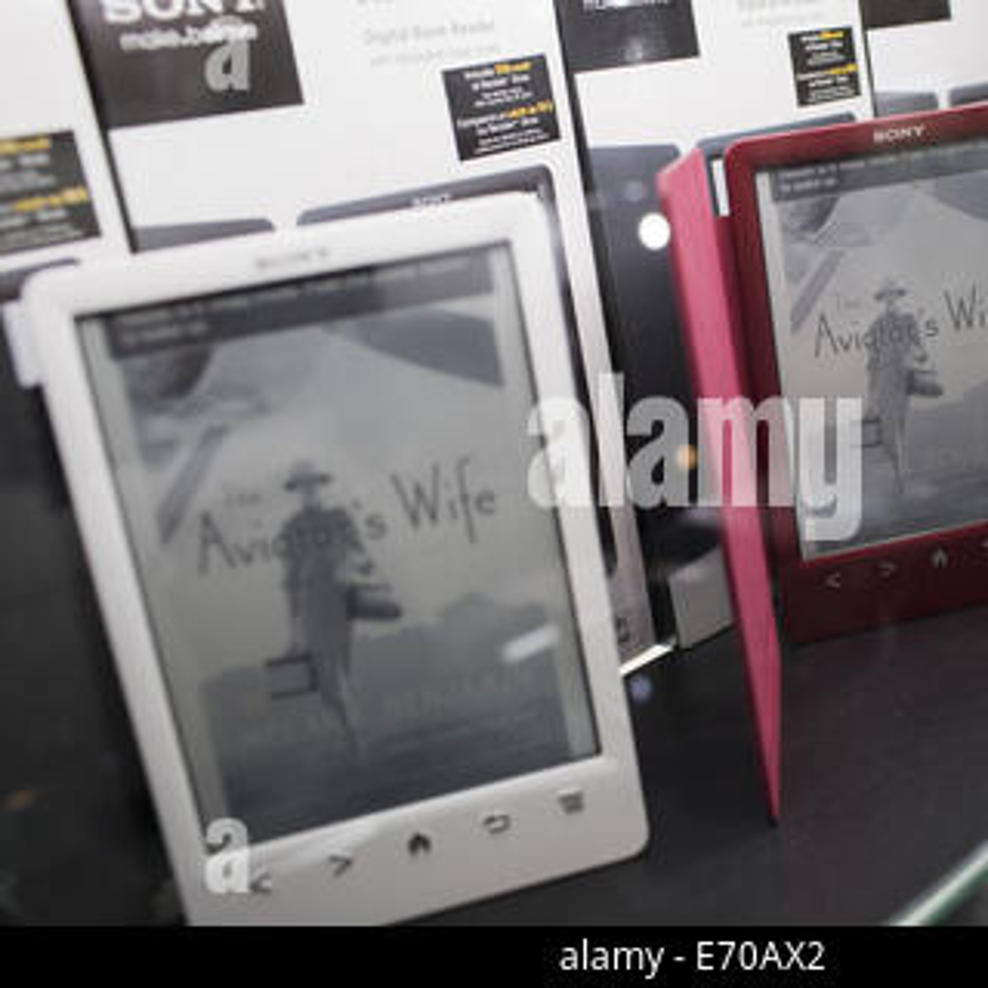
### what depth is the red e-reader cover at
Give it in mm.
Approx. 613 mm

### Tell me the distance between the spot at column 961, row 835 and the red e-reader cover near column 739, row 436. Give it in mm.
Approx. 143 mm

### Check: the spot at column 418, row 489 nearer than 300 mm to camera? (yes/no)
No

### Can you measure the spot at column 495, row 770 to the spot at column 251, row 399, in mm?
Approx. 129 mm

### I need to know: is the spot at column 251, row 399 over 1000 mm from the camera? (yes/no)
No

